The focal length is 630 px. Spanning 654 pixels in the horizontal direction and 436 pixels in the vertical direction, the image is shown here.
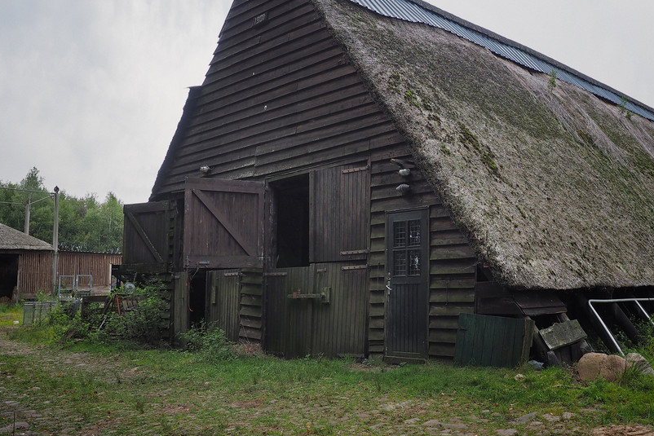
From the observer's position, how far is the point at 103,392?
371 inches

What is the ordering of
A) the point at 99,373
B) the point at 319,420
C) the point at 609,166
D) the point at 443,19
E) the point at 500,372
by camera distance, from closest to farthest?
the point at 319,420 → the point at 500,372 → the point at 99,373 → the point at 609,166 → the point at 443,19

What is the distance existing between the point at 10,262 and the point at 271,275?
27882 mm

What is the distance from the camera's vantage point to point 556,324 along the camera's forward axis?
368 inches

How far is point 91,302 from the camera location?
1573 cm

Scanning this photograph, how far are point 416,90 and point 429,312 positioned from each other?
4095mm

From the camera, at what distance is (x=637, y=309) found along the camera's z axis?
12.0 meters

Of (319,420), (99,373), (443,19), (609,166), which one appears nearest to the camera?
(319,420)

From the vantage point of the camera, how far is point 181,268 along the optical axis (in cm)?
1389

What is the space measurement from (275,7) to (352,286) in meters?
6.73

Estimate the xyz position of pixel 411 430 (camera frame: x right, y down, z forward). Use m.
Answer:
(0.87, 2.19, 6.51)

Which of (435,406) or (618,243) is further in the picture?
(618,243)

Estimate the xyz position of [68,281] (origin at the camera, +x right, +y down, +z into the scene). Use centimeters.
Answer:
(-1446, 355, 3695)

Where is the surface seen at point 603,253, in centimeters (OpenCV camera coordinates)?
(490, 63, 1085)

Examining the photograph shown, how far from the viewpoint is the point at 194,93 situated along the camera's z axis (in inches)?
633

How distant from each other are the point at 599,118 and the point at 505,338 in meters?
11.7

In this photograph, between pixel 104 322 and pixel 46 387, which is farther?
pixel 104 322

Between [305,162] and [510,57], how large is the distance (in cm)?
933

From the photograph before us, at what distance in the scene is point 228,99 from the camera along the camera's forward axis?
15259 mm

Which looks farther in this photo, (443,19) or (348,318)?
(443,19)

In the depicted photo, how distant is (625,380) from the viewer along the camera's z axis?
787cm

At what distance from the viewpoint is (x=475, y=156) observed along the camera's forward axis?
1079 centimetres

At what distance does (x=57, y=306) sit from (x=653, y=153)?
18.5m
